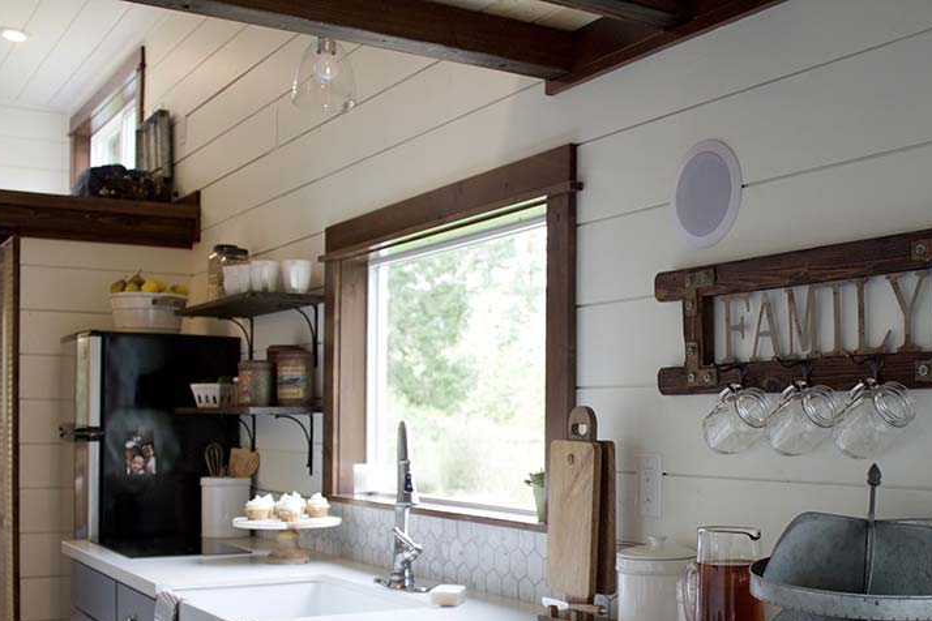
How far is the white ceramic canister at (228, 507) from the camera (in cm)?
414.5
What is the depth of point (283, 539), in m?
3.430
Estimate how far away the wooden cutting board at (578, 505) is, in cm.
232.2
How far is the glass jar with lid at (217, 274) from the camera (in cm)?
405.1
